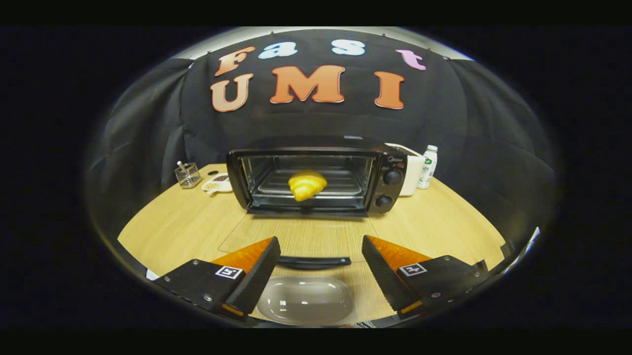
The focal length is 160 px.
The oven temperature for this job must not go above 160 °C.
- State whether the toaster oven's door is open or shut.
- Open
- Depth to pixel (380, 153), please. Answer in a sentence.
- Measured from the camera, pixel (380, 153) is 0.287 metres away.
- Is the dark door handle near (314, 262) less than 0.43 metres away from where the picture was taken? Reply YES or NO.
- YES
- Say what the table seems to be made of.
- Light wood or wood-look laminate
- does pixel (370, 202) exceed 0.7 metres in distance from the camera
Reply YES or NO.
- NO
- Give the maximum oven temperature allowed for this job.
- The maximum oven temperature allowed is 160 °C.
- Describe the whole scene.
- A black toaster oven with a yellow, croissant-like item inside sits on a light wooden table, with a greyish oval dish in front of it. Two black and orange gripper fingers with square markers reach in from the bottom. Behind the table hangs a dark curtain with colourful letters spelling "Fast UMI".
